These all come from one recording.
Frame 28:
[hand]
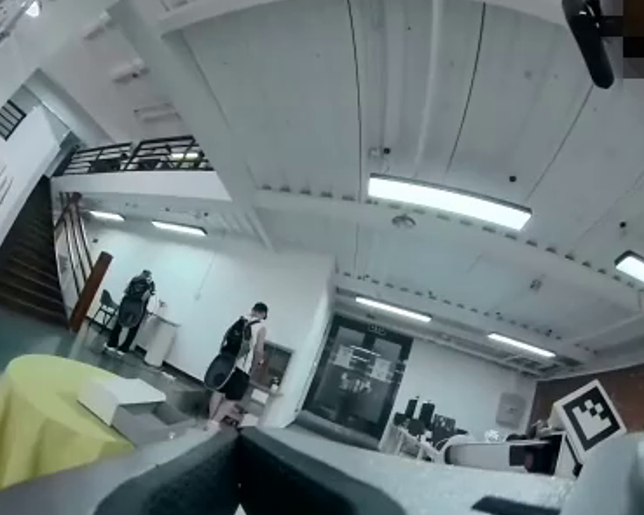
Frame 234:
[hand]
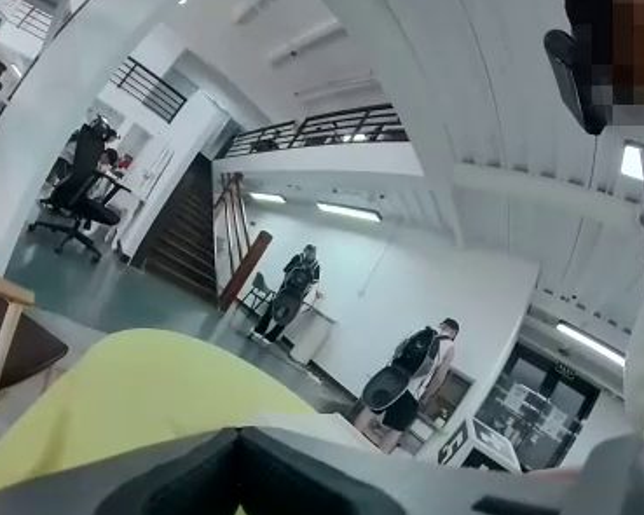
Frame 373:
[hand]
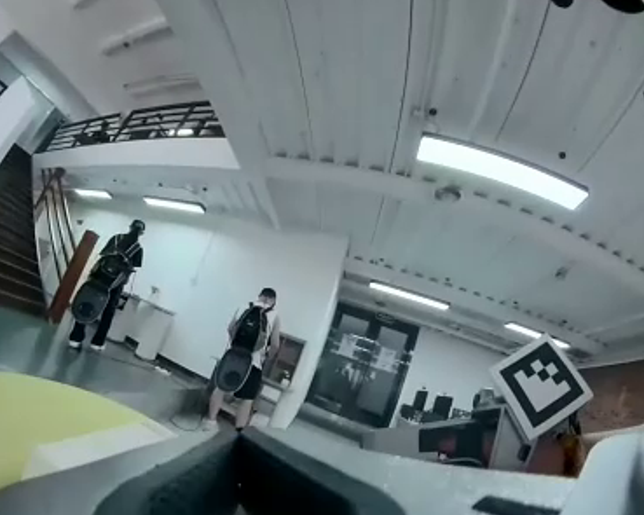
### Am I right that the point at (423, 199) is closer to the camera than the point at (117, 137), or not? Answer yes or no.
yes

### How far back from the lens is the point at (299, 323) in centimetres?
331

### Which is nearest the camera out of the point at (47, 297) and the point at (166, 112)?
point at (47, 297)

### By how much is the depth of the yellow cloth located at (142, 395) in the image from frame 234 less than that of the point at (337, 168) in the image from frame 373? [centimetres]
238

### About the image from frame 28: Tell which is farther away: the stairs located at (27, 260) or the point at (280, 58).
stairs located at (27, 260)

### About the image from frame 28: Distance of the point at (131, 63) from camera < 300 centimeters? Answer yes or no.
no

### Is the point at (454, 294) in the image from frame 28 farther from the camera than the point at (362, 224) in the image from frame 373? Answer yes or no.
yes

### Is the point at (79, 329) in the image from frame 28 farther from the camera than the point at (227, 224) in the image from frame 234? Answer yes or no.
no

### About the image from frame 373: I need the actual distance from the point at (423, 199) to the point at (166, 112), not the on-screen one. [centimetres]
401

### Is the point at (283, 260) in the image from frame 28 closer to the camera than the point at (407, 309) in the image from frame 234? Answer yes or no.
no

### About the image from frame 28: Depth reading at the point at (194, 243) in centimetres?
439

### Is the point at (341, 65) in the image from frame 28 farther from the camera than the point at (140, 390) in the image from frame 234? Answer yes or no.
yes

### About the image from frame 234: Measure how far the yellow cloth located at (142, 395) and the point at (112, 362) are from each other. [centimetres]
7

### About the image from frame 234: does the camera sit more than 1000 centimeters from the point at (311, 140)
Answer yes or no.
no

